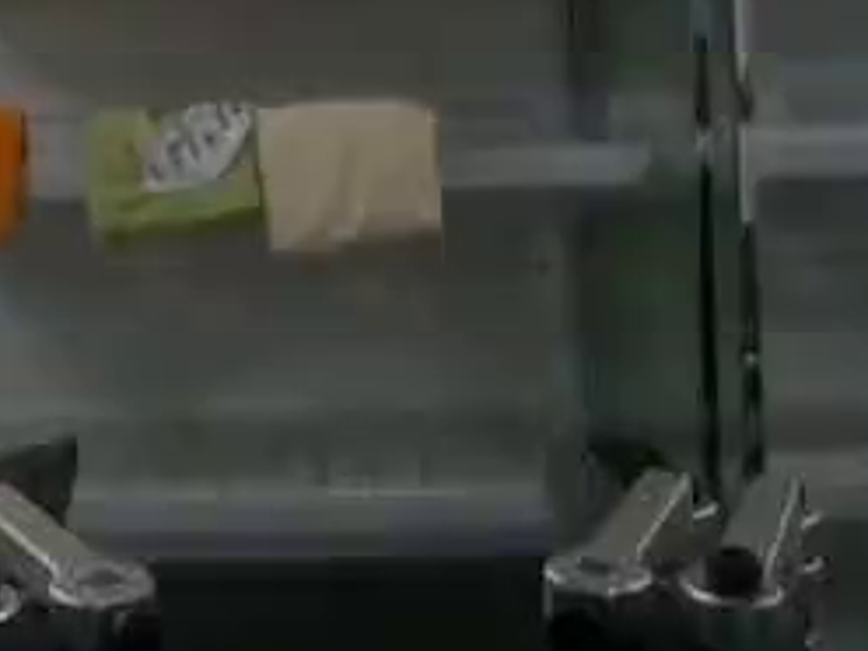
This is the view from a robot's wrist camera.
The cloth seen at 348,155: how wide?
Roughly 18.7 centimetres.

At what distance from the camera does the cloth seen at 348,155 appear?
Roughly 125.0 centimetres.

